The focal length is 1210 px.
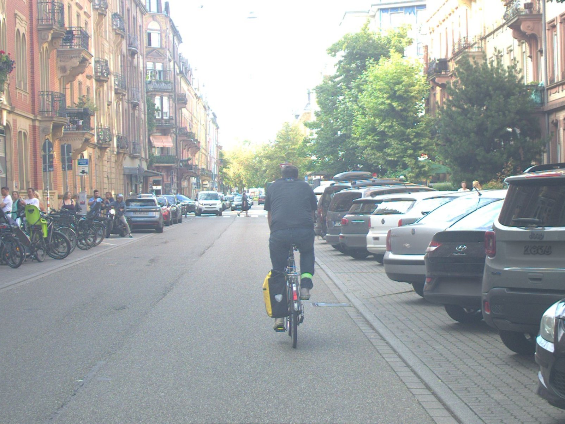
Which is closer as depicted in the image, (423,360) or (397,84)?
(423,360)

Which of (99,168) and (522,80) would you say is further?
(99,168)

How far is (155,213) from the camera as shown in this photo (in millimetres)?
48970

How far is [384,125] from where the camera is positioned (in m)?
67.9

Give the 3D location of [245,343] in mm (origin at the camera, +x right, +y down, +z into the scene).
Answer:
(-381, 1363, 12625)

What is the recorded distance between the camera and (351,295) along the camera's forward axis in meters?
18.6

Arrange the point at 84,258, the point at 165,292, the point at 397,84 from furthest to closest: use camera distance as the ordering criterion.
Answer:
the point at 397,84 > the point at 84,258 > the point at 165,292

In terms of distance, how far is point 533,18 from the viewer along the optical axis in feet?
158

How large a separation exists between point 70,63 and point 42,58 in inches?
217

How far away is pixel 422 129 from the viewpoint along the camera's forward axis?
66.3 metres

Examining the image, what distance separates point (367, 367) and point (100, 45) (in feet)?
175

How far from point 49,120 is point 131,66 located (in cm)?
3005

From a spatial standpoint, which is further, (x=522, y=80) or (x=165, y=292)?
(x=522, y=80)

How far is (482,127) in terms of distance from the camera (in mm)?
45755

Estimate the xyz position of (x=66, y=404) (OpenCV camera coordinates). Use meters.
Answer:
(-1.58, 1.40, 8.87)

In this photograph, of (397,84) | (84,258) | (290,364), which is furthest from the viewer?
(397,84)

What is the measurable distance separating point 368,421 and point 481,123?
38.5m

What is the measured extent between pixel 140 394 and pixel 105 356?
7.57 ft

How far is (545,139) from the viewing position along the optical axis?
1864 inches

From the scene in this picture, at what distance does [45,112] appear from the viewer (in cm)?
4574

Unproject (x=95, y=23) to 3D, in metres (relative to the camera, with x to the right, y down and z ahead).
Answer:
(-9.35, -9.36, 60.32)

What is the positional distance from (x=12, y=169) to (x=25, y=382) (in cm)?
2688

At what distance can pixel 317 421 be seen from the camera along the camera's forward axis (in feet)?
27.1
